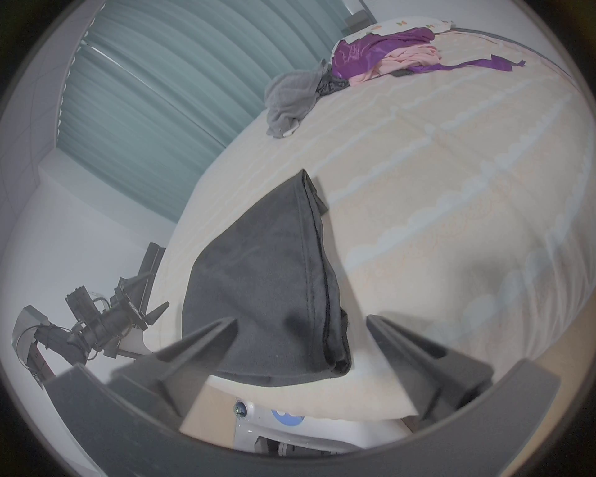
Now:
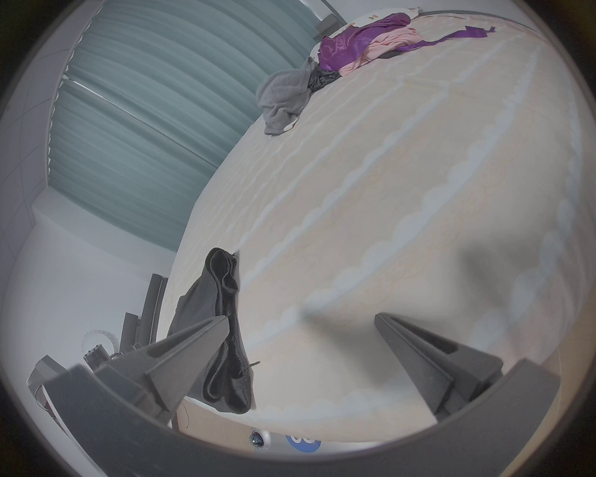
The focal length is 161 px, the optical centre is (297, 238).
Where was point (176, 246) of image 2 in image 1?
[176, 219]
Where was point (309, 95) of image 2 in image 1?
[316, 100]
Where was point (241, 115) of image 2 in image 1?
[256, 99]
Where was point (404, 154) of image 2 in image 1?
[356, 204]
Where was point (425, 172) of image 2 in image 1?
[363, 228]
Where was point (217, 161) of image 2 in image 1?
[226, 142]
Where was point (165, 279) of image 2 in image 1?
[162, 248]
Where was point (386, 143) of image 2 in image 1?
[349, 186]
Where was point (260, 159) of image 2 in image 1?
[258, 160]
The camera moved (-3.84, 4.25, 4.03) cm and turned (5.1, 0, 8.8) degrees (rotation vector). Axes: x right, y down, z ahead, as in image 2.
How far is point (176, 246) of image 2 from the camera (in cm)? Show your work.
Same point in image 1: (176, 219)
Lens distortion: too large to triangulate
Depth ≈ 211.1 cm
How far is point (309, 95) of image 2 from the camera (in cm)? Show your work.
Same point in image 1: (316, 100)
Lens distortion: too large to triangulate
Depth ≈ 36.1 cm
